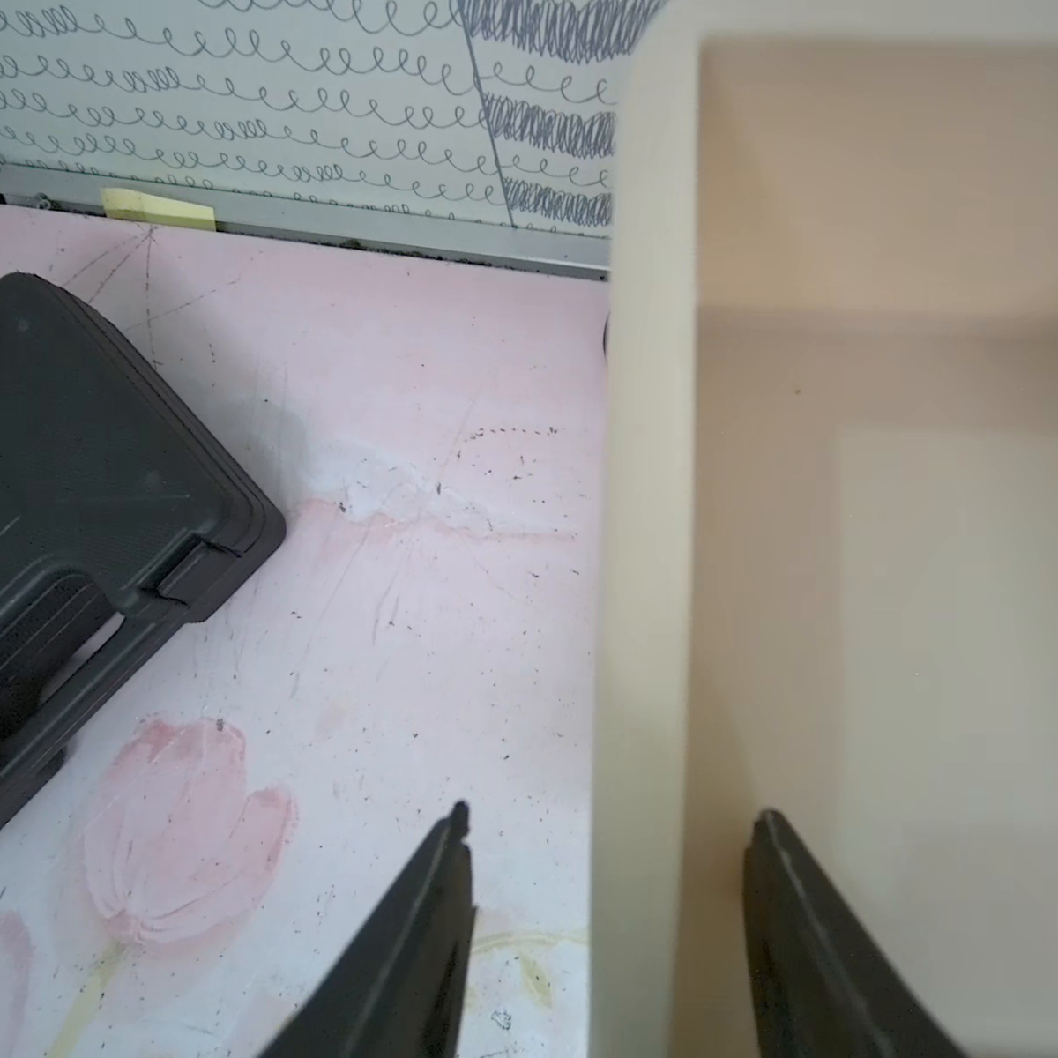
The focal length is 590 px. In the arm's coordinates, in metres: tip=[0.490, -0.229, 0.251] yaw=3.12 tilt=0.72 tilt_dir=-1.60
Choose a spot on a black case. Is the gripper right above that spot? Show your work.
Black case: pixel (22, 497)
Spot straight below the gripper: (608, 852)
Offset right in the picture ≈ -0.280 m
Offset up in the picture ≈ 0.105 m
Picture right, in the arm's axes = (cos(yaw), sin(yaw)) = (cos(3.12), sin(3.12)) = (-1.000, 0.022)
Picture up, in the arm's axes = (-sin(yaw), cos(yaw)) = (-0.022, -1.000)
Move = offset right * picture right + offset up * picture up = -0.280 * (-1.000, 0.022) + 0.105 * (-0.022, -1.000) = (0.278, -0.111) m
New position = tip + move = (0.490, -0.229) + (0.278, -0.111) = (0.768, -0.340) m
Length of the move = sqrt(0.278^2 + (-0.111)^2) = 0.299 m
Lined up (within 0.02 m)? 0.299 >= 0.02, so no
